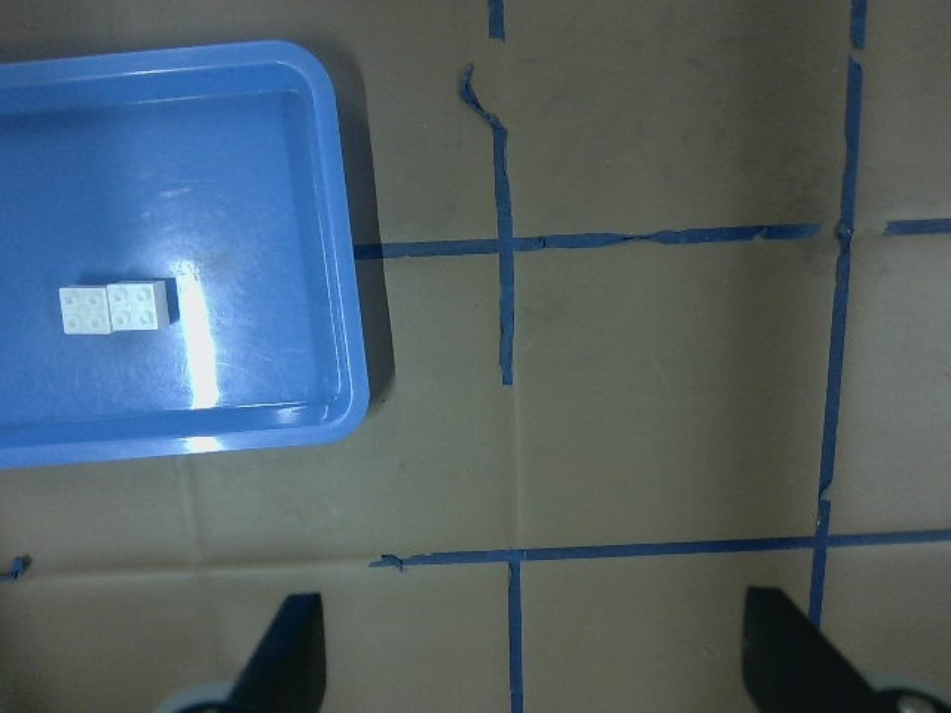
To grasp the blue tray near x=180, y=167, the jaws have to slide left.
Measured in the wrist cam image, the blue tray's vertical distance from the end effector's aim line is 0.151 metres up.
